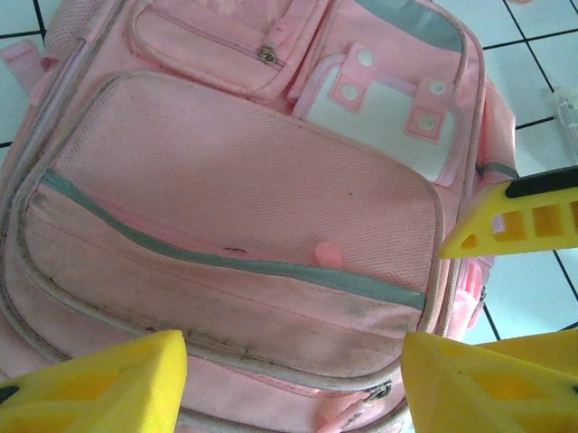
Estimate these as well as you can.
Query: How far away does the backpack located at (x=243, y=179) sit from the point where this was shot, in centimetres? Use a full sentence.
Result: The backpack located at (x=243, y=179) appears at a camera distance of 20.7 centimeters.
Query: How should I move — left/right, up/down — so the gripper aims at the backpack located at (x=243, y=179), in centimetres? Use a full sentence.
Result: Aligning the claw with the backpack located at (x=243, y=179) in the gripper frame takes 2.8 centimeters to the left and 0.0 centimeters up.
